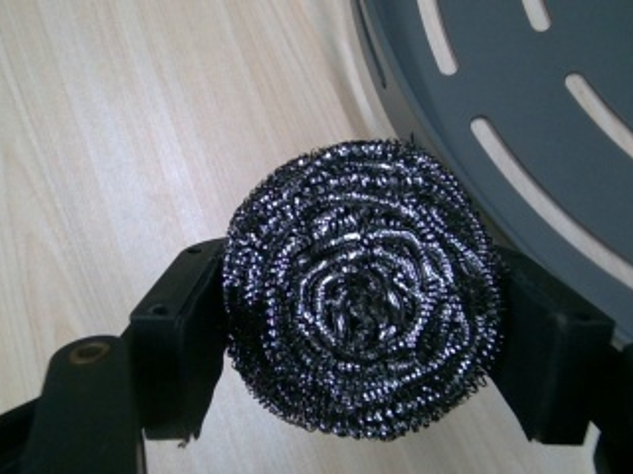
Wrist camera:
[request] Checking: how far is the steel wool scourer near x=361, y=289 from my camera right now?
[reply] 7.0 centimetres
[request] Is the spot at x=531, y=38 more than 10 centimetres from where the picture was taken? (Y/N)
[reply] Y
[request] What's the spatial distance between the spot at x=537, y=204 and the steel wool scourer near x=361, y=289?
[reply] 12.7 centimetres
